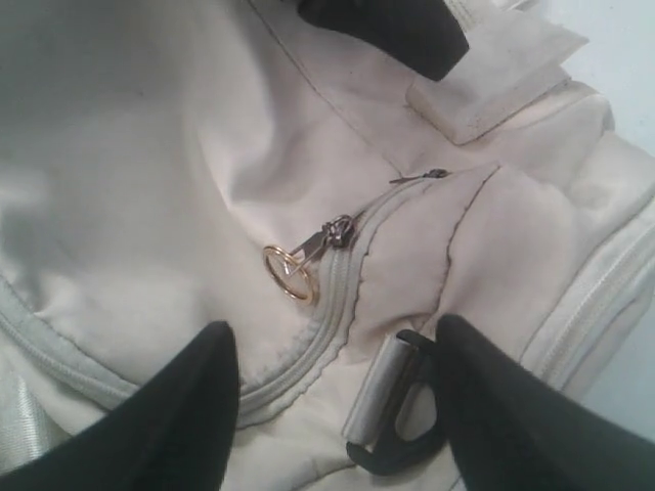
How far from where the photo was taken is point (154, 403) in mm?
83

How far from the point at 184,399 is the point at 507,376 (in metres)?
0.055

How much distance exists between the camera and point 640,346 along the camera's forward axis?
1.097 ft

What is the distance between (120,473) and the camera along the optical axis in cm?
6.4

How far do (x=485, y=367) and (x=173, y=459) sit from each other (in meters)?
0.054

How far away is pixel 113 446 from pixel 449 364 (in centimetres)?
6.5

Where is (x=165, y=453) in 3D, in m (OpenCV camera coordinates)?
(-0.023, 0.033, 0.073)

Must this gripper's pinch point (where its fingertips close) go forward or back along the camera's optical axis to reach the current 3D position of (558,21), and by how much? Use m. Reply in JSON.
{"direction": "forward", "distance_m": 0.289}

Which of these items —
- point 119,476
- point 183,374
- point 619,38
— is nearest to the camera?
point 119,476

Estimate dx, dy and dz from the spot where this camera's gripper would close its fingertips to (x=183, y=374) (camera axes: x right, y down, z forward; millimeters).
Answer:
(-27, -6, -28)

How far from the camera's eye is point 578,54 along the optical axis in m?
0.400

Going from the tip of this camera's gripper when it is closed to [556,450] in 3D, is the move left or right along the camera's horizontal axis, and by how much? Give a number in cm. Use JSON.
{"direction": "right", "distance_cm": 2.8}

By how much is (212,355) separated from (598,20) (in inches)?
17.20

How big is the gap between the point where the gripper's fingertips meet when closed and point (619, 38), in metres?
0.411

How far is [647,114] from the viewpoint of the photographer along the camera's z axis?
1.268 ft

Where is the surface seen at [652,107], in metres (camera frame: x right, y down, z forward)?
(0.249, -0.089, 0.388)

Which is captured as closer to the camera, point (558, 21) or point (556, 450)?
point (556, 450)

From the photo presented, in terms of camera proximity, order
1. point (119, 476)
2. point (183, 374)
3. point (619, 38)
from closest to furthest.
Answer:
point (119, 476) → point (183, 374) → point (619, 38)

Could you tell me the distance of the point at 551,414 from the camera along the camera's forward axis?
75mm

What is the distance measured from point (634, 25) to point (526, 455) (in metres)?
0.450

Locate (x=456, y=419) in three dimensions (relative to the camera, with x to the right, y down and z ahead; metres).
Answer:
(0.027, 0.040, 0.103)

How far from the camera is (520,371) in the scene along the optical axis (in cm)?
9.0

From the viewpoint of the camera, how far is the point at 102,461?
6.7cm

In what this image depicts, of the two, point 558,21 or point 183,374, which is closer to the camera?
point 183,374

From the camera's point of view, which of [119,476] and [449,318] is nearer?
[119,476]

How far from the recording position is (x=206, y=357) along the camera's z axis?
98 millimetres
